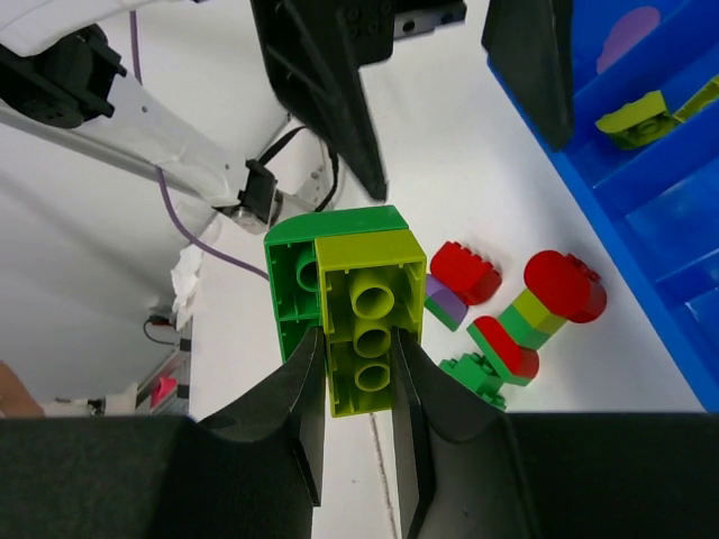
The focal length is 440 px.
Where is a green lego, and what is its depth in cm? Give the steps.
Location: (371, 272)
Opposite edges: (323, 326), (422, 318)
Apparent size = sqrt((422 - 323)^2 + (326 - 318)^2) = 99 px
Real size: about 3.1 cm
Depth = focal length * real size / apparent size = 440 * 3.1 / 99 = 13.8 cm
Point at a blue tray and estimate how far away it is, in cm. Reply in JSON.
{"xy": [647, 199], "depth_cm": 33.5}
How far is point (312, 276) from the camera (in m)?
0.15
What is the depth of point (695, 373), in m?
0.22
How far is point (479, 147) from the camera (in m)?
0.49
